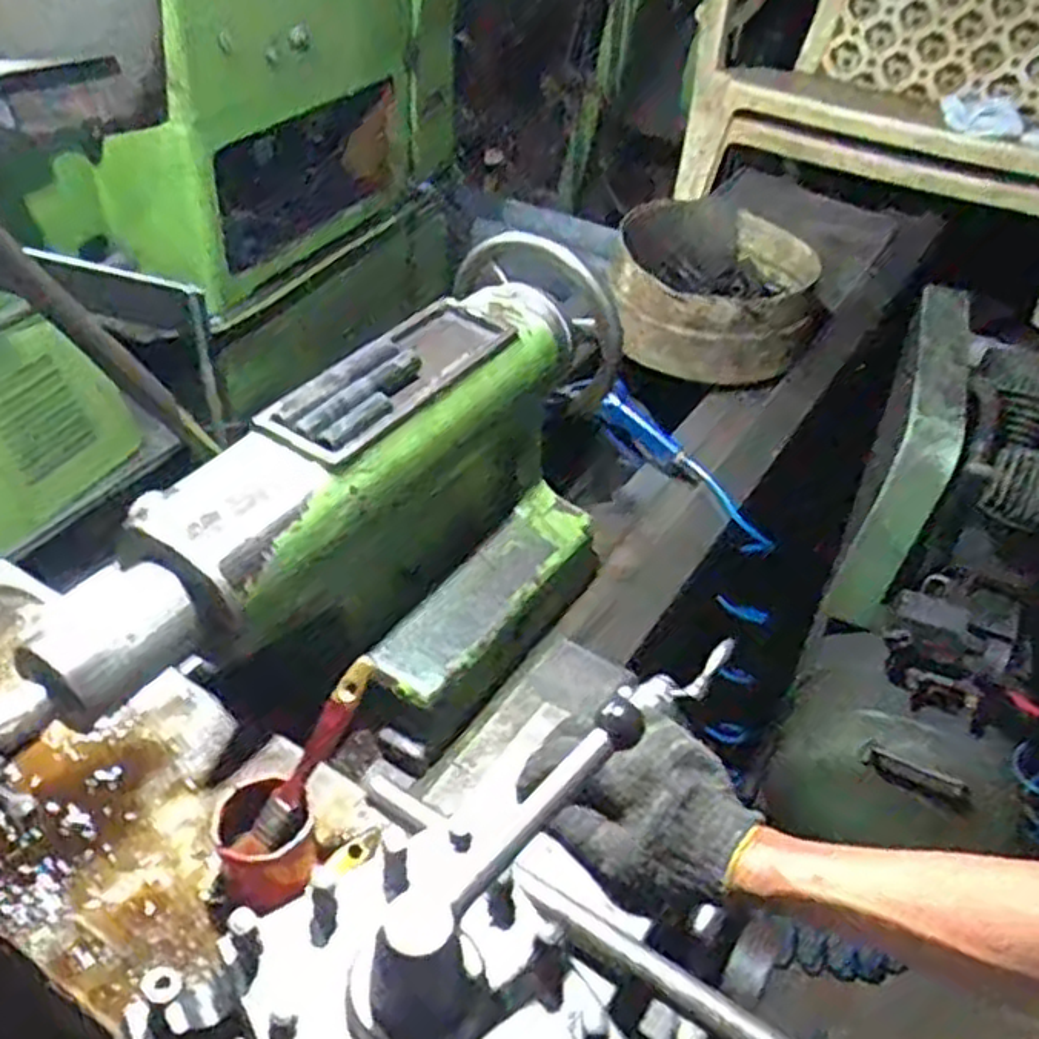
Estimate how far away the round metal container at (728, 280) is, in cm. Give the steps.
Endpoints: (608, 274), (821, 274)
Actual span ≈ 31.1 cm
Apparent span = 821 - 608 = 213 px
Focal length ≈ 940 px
Depth = focal length × actual span / apparent span = 940 × 31.1 / 213 = 137.2 cm
